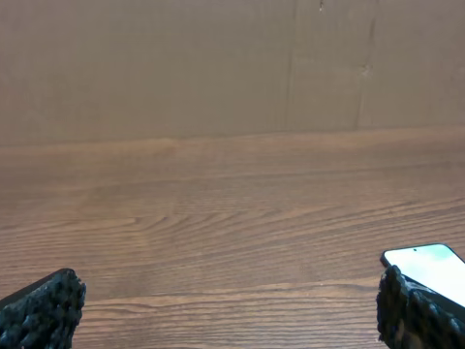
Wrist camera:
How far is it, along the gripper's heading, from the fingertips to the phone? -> 0.174 m
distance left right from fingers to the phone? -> 0.199 m right
